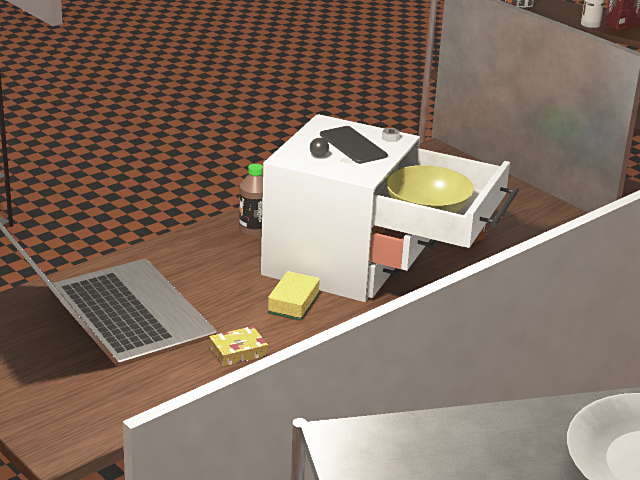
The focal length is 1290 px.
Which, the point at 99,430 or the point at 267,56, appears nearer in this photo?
the point at 99,430

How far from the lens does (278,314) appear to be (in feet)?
8.244

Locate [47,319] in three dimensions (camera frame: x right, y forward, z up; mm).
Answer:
(-522, 2469, -152)

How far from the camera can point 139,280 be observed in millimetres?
2584

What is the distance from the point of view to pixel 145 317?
2.466m

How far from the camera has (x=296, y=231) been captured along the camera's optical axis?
2564mm

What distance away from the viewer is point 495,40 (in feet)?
9.875

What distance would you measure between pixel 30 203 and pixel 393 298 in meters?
1.900

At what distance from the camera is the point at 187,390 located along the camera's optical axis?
7.517 feet

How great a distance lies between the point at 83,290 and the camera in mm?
2541

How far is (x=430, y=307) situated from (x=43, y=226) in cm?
219.2

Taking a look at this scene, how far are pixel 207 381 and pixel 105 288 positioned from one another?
14.14 inches

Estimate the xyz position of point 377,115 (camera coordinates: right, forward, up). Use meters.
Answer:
(0.217, 4.862, 0.470)

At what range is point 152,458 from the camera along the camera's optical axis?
1.787 metres

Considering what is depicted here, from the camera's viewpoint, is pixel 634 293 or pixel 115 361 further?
pixel 634 293

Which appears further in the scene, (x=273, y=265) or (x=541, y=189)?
(x=541, y=189)

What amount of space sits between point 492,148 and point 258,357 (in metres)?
1.009
